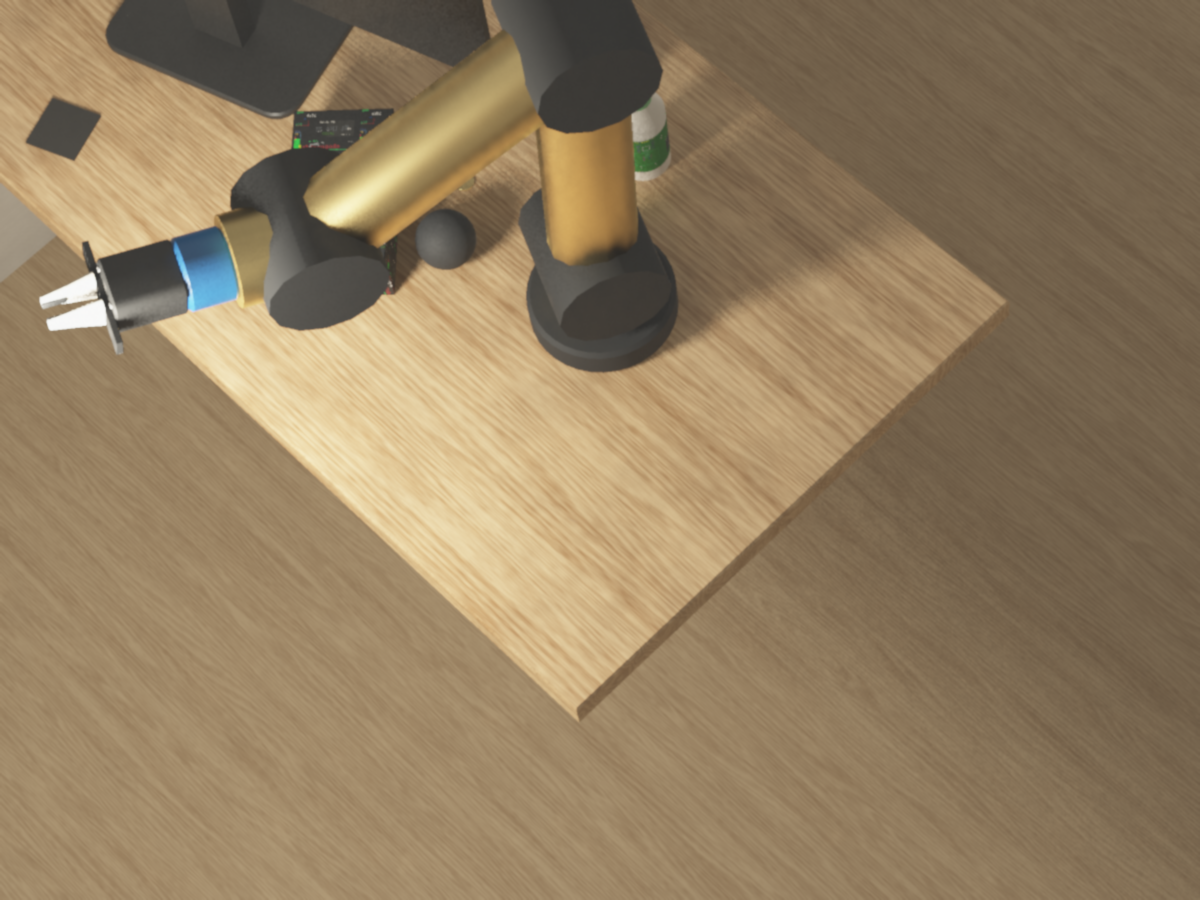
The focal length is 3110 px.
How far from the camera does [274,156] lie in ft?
8.440

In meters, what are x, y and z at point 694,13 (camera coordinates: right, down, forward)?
(0.119, -0.549, 3.907)

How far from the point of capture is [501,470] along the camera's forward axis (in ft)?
9.166

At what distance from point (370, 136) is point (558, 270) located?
0.873 ft

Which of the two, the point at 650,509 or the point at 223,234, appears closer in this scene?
the point at 223,234

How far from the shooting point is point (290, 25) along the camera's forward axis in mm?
3015

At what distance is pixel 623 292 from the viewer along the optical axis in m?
2.728

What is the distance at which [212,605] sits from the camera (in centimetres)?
360.3

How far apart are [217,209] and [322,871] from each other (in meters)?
0.861

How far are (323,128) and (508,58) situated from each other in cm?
48.1

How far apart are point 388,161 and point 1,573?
51.58 inches

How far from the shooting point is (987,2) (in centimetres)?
387.5

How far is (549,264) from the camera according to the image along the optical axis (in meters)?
2.736

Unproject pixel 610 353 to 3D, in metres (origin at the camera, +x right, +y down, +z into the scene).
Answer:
(0.009, -0.087, 2.798)

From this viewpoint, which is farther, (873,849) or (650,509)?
(873,849)

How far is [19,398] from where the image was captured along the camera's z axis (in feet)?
12.293

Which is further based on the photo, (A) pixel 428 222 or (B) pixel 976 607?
(B) pixel 976 607
